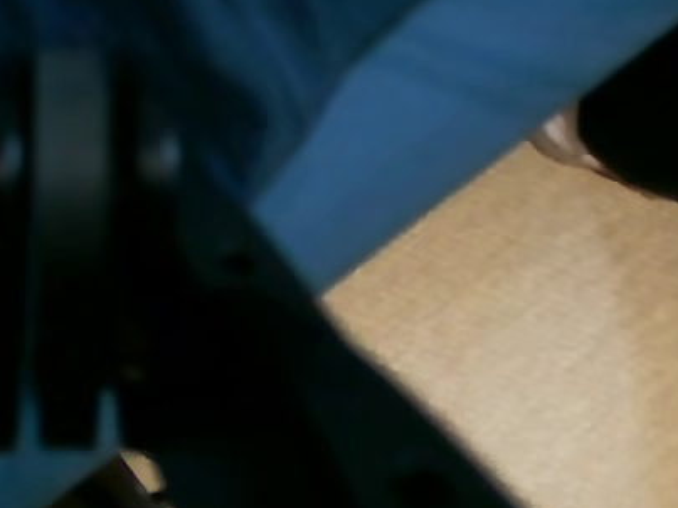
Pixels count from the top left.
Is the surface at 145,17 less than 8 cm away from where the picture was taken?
No

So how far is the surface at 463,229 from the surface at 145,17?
~100.6 cm

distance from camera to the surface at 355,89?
Looks like 20.3 cm.

